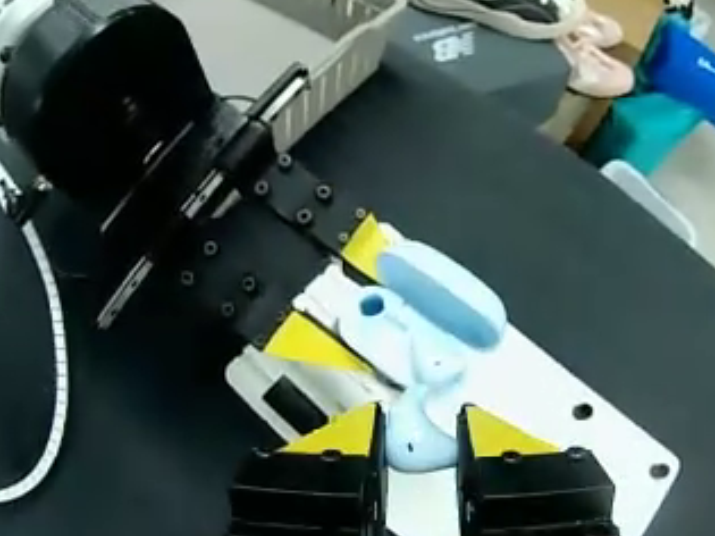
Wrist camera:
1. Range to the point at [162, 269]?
About 17.3 centimetres from the camera.
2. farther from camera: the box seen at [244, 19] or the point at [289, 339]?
That would be the box seen at [244, 19].
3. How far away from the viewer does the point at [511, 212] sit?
I'd say 36.9 centimetres.
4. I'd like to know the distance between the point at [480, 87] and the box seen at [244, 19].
Somewhere around 32.4 centimetres.
